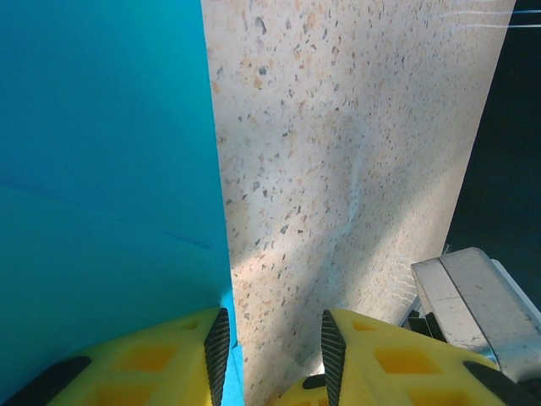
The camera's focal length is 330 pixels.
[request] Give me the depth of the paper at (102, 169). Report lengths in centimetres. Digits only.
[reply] 5.9
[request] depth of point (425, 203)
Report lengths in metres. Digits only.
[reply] 0.315
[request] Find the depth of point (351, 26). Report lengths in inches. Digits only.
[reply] 4.5
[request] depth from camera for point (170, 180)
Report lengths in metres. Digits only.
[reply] 0.071
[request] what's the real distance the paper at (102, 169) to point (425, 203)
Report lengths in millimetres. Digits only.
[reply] 313
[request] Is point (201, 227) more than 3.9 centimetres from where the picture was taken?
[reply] Yes
